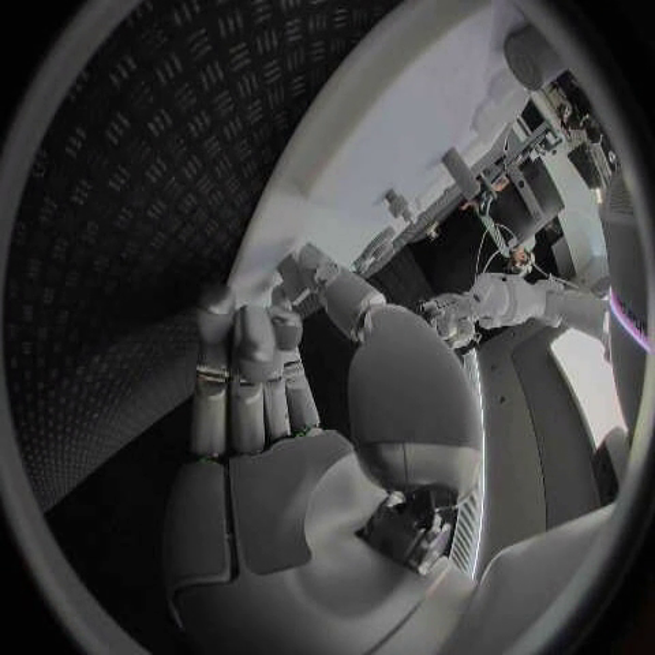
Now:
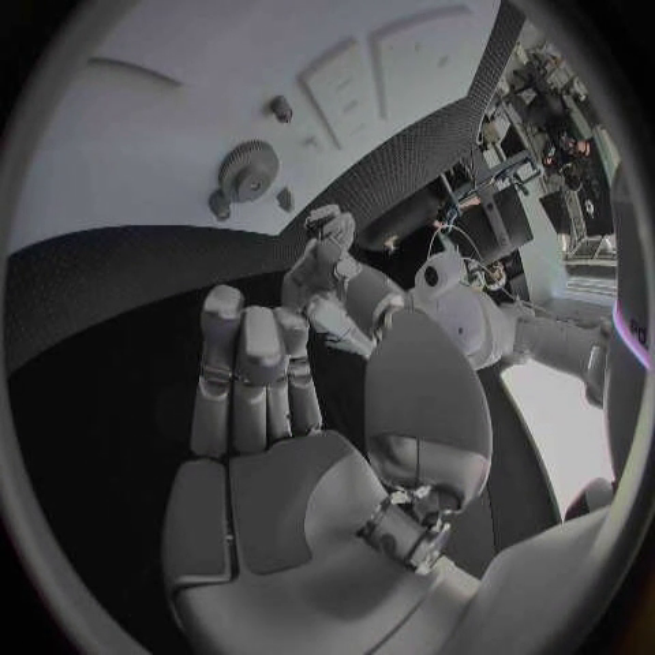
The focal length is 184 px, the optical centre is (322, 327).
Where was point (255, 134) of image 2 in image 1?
[388, 225]
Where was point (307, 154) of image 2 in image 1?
[404, 221]
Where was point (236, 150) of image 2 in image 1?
[378, 235]
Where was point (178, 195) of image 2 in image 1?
[343, 264]
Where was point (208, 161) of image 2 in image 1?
[364, 244]
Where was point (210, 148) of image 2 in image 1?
[369, 238]
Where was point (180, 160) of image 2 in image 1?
[355, 248]
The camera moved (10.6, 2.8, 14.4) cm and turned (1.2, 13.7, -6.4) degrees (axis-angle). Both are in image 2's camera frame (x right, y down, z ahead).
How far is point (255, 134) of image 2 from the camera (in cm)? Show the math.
In image 1: (388, 225)
Lens distortion: too large to triangulate
Depth ~ 12.0 cm
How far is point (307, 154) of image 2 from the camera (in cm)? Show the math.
In image 1: (404, 221)
Lens distortion: too large to triangulate
Depth ~ 17.9 cm
